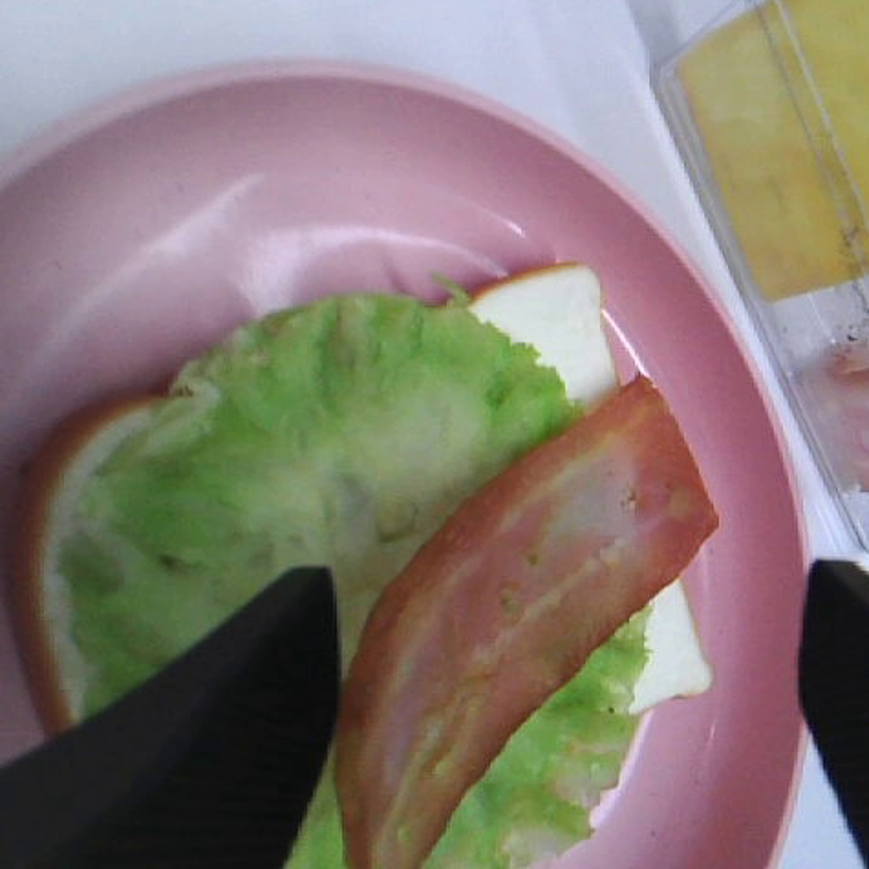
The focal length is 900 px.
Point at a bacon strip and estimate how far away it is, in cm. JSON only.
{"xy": [547, 558], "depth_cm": 17.9}
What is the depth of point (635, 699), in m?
0.207
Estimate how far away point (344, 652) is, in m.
0.160
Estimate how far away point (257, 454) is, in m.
0.158
